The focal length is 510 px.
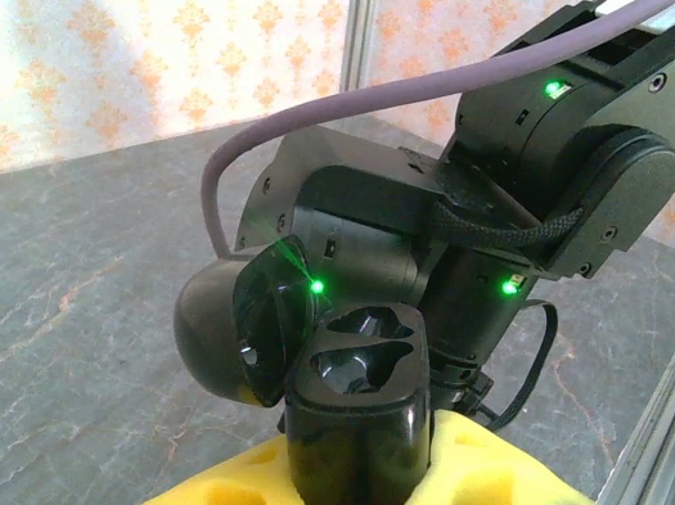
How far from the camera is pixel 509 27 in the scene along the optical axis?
789 millimetres

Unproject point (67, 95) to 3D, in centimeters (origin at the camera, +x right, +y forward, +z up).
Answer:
(-34.6, 66.0, 20.1)

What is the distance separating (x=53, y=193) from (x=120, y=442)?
375 mm

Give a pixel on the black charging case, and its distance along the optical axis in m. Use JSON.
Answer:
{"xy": [356, 405], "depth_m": 0.065}

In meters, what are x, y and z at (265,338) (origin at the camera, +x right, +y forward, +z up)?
(-0.010, 0.073, -0.012)

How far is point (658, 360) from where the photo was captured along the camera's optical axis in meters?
0.48

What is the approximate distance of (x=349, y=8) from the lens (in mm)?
949

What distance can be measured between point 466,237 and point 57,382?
0.35 metres

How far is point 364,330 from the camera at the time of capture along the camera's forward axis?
0.10 m

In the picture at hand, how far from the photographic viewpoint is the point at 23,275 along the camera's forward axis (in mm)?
478

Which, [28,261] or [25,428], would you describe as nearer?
[25,428]

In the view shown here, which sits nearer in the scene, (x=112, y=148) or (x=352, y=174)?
(x=352, y=174)

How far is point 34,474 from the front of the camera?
0.32 metres

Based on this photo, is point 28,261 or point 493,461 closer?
point 493,461

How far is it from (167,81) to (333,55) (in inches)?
13.88

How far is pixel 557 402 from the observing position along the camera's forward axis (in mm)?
423

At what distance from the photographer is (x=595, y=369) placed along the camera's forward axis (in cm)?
46.3

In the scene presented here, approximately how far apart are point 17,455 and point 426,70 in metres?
0.83
